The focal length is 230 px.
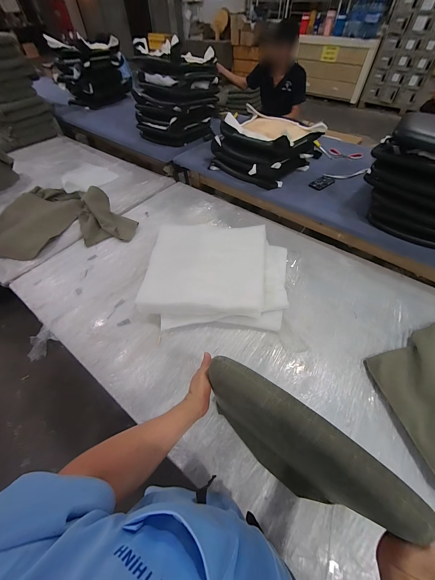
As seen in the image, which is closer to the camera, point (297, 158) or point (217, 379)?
point (217, 379)

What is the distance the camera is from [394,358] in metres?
0.821

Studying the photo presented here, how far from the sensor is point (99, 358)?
890 millimetres

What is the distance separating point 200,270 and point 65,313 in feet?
2.080

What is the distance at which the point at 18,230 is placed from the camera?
4.133ft

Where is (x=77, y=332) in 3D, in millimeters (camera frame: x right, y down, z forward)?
(-581, 177, 950)

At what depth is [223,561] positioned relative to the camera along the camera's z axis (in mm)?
206

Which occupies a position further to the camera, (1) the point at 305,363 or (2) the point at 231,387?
(1) the point at 305,363

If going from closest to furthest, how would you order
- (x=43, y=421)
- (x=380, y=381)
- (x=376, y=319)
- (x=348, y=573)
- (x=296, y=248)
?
(x=348, y=573) → (x=380, y=381) → (x=376, y=319) → (x=296, y=248) → (x=43, y=421)

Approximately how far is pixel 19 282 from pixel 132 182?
0.965m

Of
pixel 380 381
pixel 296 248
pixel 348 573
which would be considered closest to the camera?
pixel 348 573

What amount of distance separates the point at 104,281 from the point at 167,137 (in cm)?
121.4

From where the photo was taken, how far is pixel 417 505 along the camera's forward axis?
33.9 centimetres

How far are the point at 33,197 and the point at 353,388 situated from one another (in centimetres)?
205.3

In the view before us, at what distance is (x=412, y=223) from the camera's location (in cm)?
100.6

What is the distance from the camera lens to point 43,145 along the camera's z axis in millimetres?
2103

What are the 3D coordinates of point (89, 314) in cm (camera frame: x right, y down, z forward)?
(-56.4, 11.0, 100.9)

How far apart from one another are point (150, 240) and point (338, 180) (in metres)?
1.147

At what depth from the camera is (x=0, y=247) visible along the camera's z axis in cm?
122.3

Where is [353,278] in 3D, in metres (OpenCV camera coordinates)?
(0.628, -0.051, 1.056)

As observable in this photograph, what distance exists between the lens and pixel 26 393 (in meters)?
1.378

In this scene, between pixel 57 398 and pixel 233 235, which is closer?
pixel 233 235

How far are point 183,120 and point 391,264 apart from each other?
5.155 ft
